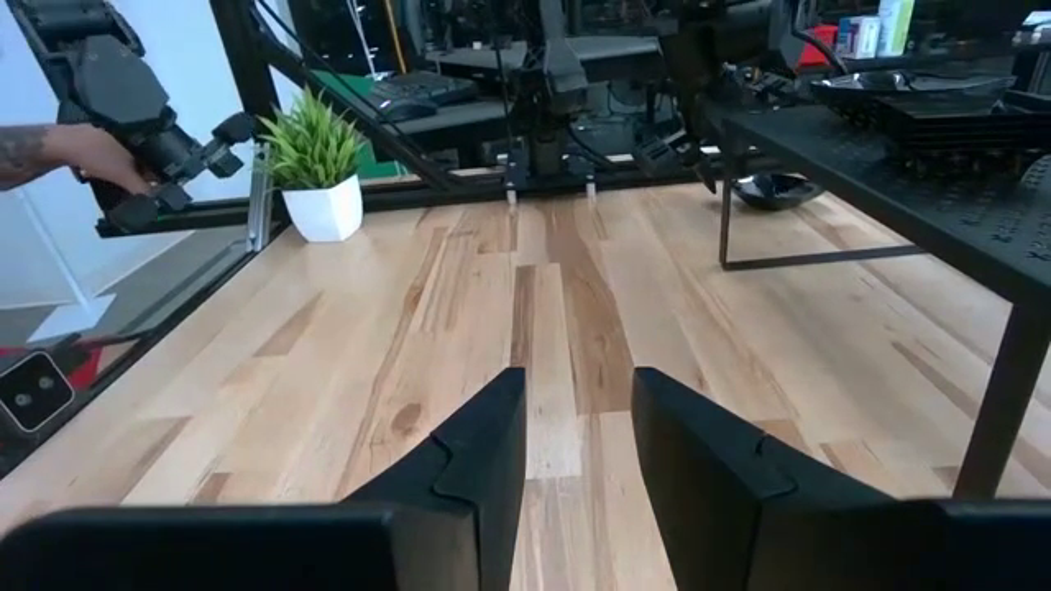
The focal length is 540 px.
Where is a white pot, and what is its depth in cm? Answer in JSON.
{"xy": [324, 209], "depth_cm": 61.8}
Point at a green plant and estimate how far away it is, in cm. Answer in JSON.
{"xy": [316, 140], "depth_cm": 58.3}
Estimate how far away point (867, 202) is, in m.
0.259
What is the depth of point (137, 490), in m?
0.314
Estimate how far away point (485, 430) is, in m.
0.077
